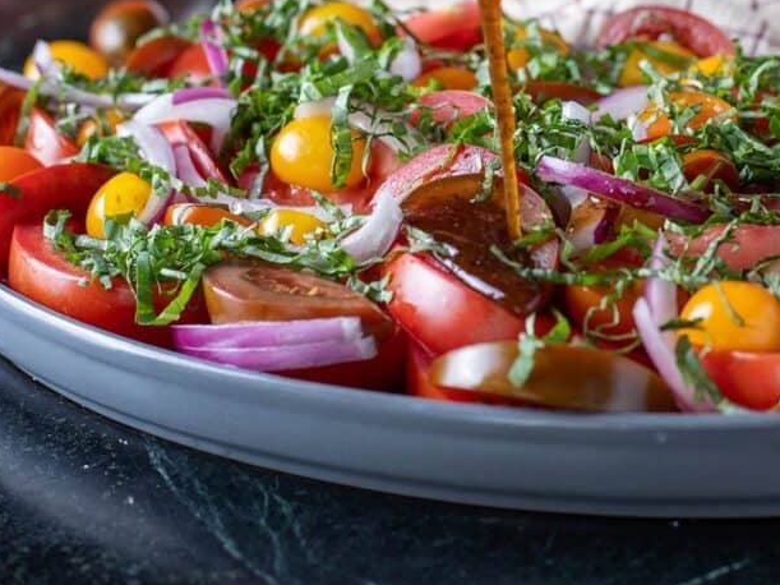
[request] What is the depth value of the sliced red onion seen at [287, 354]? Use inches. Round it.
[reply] approximately 26 inches
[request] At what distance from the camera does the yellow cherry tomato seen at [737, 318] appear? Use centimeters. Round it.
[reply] approximately 66 centimeters
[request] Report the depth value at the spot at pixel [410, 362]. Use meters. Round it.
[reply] approximately 0.69 meters
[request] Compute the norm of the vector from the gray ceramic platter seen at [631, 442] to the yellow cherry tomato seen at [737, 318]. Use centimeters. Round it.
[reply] approximately 4 centimeters
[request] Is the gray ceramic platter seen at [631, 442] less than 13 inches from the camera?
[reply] no
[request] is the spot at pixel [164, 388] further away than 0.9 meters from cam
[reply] no
